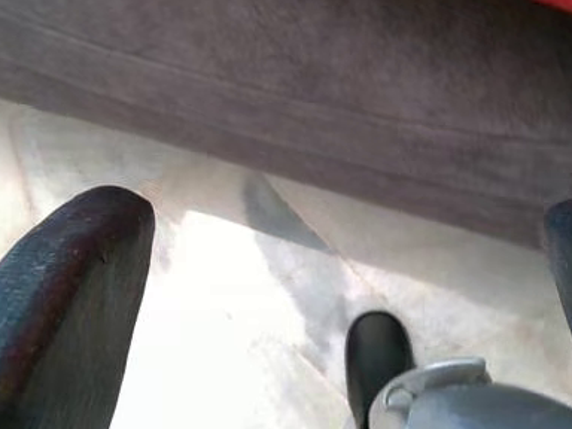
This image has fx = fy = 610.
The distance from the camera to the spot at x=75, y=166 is 67.6 centimeters.
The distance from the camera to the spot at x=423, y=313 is 60.8 centimeters.
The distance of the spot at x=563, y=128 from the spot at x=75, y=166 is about 56.4 centimeters.
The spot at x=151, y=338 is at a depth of 64.2 centimeters.
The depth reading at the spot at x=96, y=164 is 67.3 centimeters.
